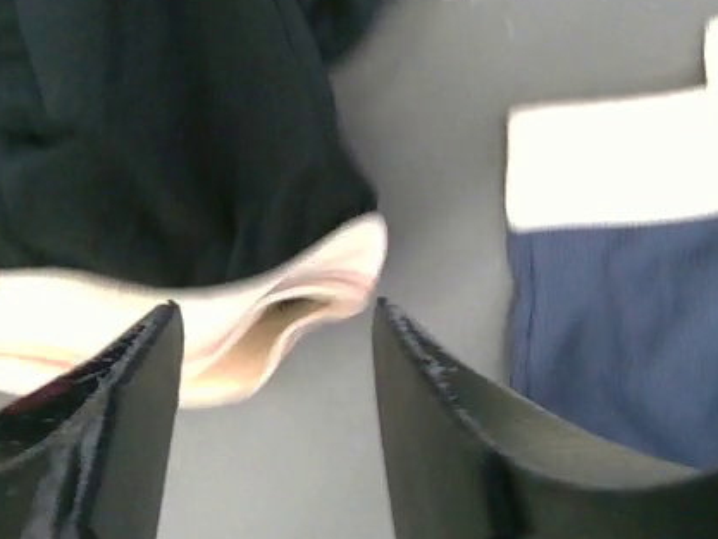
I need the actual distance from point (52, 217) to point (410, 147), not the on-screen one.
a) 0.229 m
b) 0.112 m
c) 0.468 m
b) 0.112 m
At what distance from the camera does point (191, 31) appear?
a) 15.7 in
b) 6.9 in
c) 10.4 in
b) 6.9 in
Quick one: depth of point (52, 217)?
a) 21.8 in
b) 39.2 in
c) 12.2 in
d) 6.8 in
d) 6.8 in
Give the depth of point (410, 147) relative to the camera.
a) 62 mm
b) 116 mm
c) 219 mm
c) 219 mm
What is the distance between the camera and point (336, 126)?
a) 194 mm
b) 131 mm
a) 194 mm
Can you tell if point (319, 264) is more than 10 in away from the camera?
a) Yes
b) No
b) No
